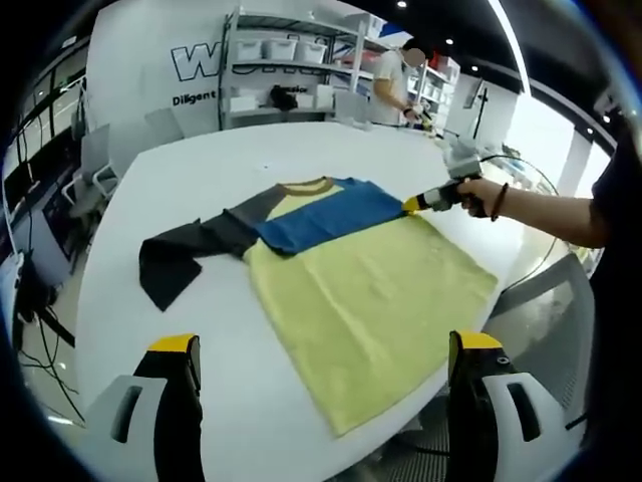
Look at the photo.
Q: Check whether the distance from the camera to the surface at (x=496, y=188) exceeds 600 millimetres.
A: No.
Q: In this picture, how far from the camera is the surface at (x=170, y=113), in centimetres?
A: 130.6 centimetres.
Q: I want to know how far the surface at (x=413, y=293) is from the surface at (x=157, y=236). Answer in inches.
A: 15.1 inches.
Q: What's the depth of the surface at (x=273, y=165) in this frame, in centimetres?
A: 54.9 centimetres.
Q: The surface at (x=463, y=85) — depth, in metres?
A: 3.204 metres.
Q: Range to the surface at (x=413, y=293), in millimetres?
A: 276 millimetres.
